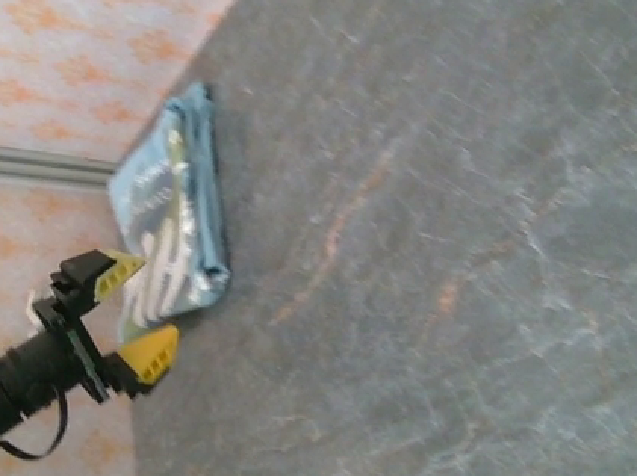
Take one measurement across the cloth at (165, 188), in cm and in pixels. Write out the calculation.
True size ≈ 20.9 cm
Opposite edges: (160, 113), (175, 315)
Apparent size = √((175 − 160)² + (315 − 113)²) = 203 px
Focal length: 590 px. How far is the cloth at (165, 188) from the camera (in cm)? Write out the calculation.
Distance from the camera = focal length × true size ÷ apparent size = 590 × 20.9 ÷ 203 = 60.7 cm
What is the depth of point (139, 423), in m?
0.743
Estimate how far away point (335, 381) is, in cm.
42.1
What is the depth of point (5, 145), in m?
0.807
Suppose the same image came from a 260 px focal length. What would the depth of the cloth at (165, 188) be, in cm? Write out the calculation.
Distance from the camera = focal length × true size ÷ apparent size = 260 × 20.9 ÷ 203 = 26.8 cm
